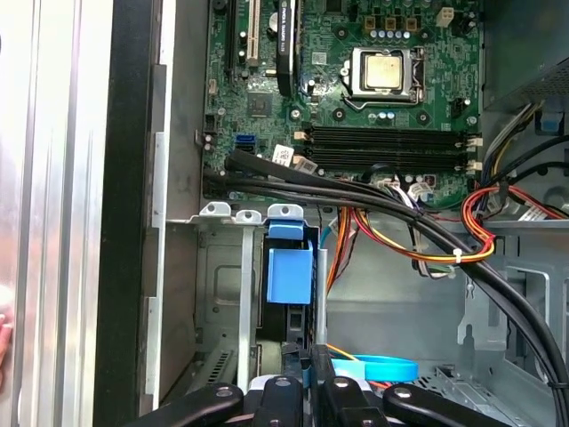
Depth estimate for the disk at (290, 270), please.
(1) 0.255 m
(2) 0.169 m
2
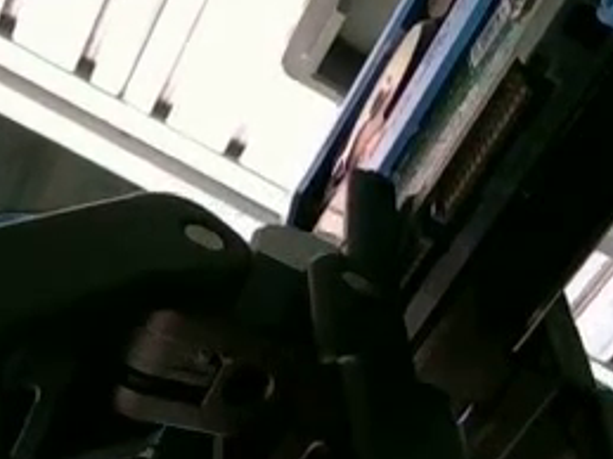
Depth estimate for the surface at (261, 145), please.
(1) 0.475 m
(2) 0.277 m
1
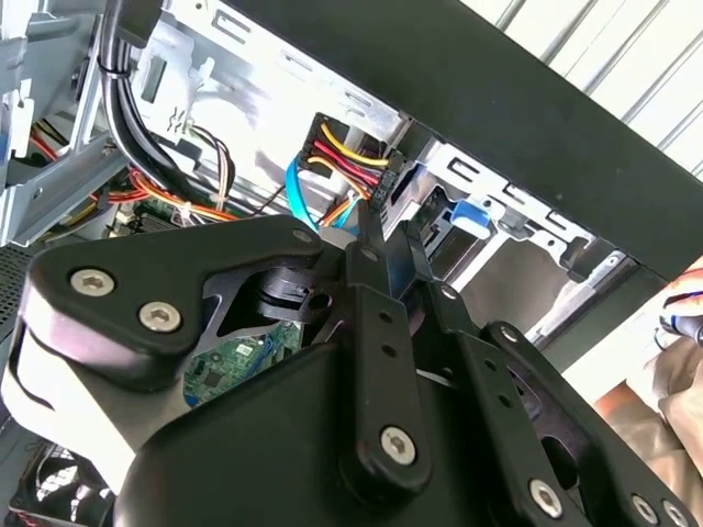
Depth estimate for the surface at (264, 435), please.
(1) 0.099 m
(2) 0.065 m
2
